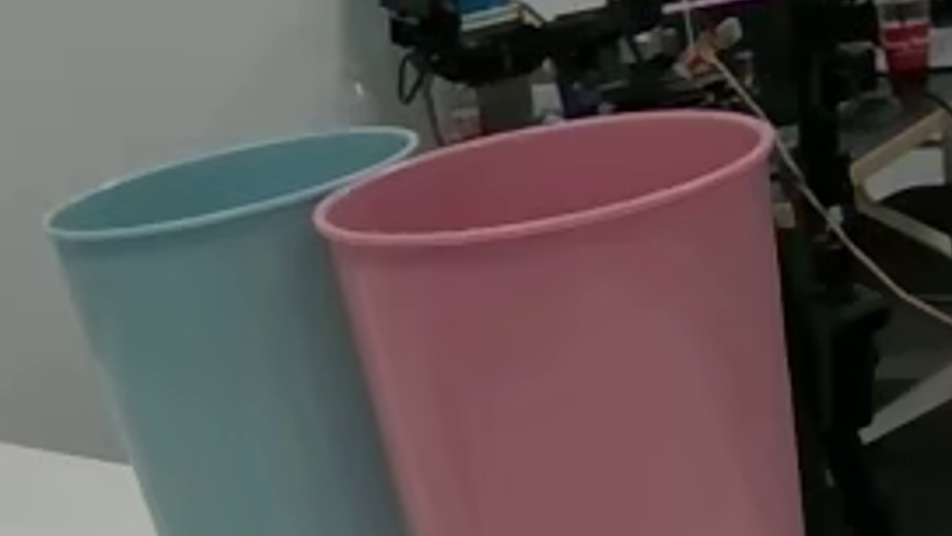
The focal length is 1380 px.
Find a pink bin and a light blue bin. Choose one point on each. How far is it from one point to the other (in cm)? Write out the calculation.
Pink bin: at (582, 404), depth ≈ 44.2 cm
Light blue bin: at (222, 334), depth ≈ 54.2 cm
Difference across the image ≈ 14.4 cm
Depth difference = 54.2 - 44.2 = 10.0 cm
Total distance = √(difference across the image² + depth difference²) = √(14.4² + 10.0²) = 17.5 cm
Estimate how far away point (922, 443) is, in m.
2.655
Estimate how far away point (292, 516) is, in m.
0.578
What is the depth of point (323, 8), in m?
2.107
